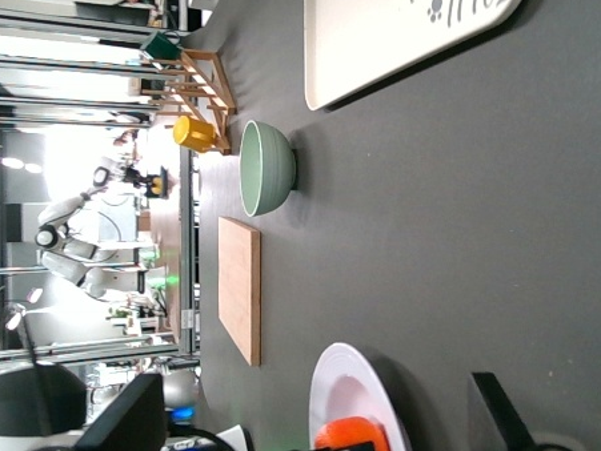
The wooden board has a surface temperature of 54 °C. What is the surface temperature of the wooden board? 54 °C
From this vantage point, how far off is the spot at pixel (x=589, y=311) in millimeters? 255 mm
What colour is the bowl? The bowl is light green.
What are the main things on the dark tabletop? A bowl, a wooden board, a plate with an orange object, a white tray, a yellow cup and a wooden rack.
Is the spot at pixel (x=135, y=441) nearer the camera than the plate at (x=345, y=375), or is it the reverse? the spot at pixel (x=135, y=441)
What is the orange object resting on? The orange object is resting on the pale pink plate.
